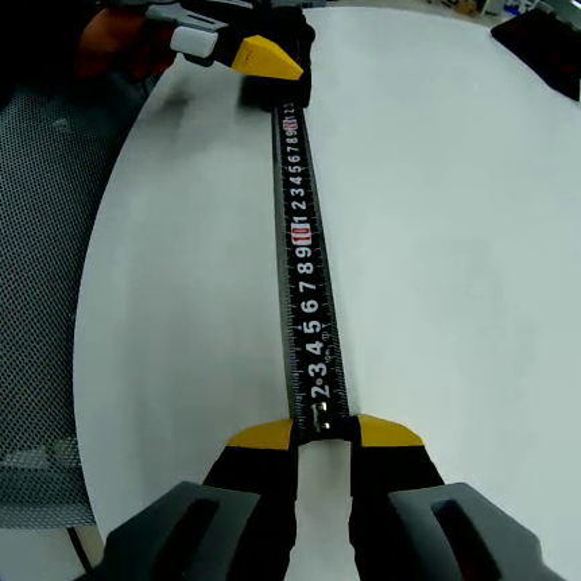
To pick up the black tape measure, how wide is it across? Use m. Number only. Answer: 0.023
